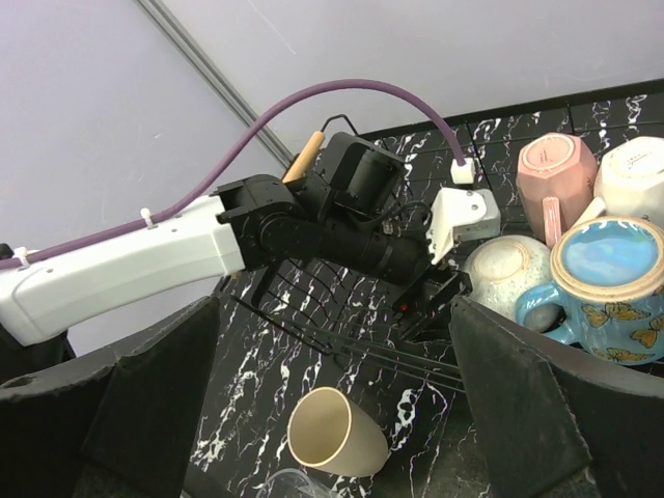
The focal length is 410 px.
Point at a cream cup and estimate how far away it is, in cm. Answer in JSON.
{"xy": [334, 431], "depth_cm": 45.7}
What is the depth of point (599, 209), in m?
0.375
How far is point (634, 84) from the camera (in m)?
0.563
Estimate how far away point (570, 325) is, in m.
0.364
